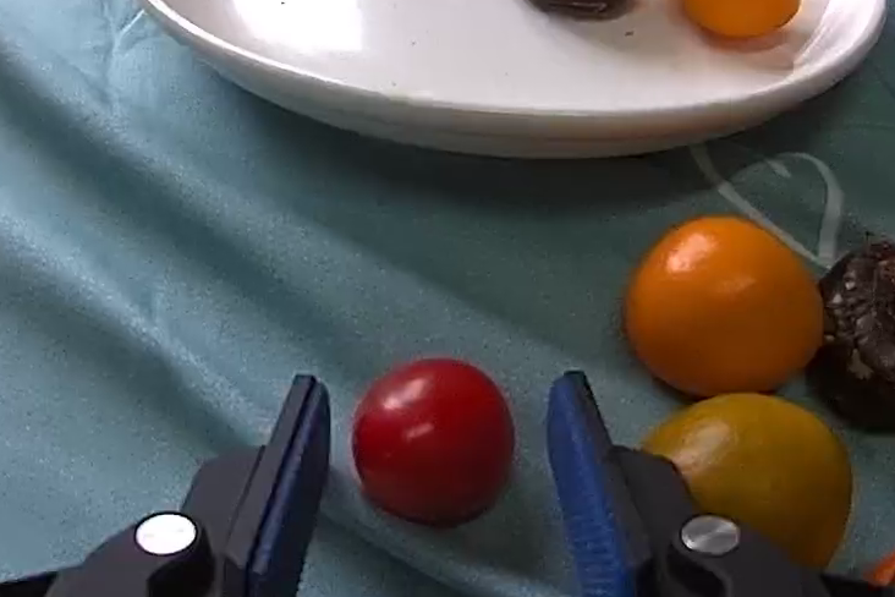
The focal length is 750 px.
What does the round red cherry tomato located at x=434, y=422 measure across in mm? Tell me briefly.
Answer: The real-world width of the round red cherry tomato located at x=434, y=422 is close to 26mm.
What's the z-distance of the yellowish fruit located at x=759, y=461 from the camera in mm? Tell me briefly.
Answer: The distance between the lens and the yellowish fruit located at x=759, y=461 is 105mm.
